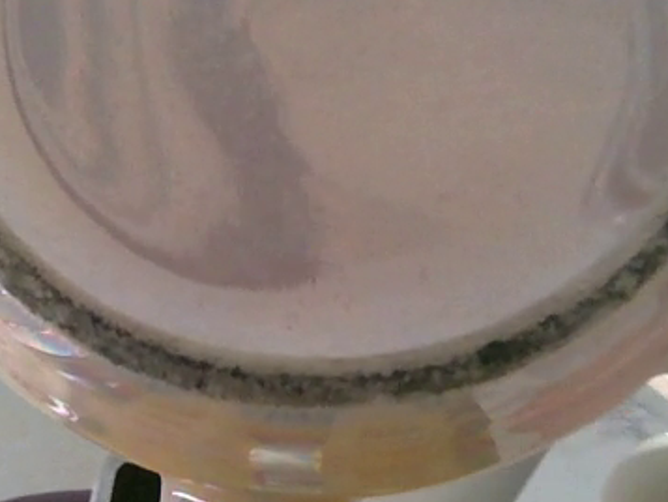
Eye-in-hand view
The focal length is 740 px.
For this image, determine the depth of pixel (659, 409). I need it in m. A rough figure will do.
0.65 m
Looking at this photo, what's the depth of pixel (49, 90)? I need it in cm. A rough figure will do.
6 cm
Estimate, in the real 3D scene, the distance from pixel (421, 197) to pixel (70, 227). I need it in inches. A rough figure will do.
1 in
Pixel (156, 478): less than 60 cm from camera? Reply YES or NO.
YES
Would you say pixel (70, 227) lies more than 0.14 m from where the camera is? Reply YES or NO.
NO
